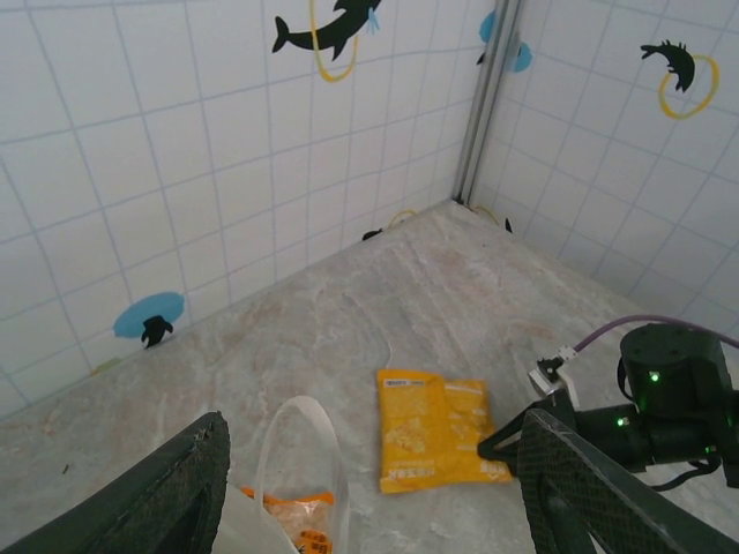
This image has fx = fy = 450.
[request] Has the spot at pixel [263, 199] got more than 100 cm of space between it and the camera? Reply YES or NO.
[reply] NO
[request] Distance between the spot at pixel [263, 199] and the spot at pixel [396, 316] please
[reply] Somewhere around 24.3 cm.
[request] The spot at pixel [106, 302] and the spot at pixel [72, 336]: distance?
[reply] Roughly 5.2 cm.
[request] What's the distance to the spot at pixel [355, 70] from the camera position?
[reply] Around 59.2 cm.
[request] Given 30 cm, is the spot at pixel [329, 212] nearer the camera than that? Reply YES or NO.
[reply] NO
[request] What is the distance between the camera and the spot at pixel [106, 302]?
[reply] 51.7 cm or so.
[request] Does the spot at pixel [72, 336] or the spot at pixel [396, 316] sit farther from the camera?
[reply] The spot at pixel [396, 316].
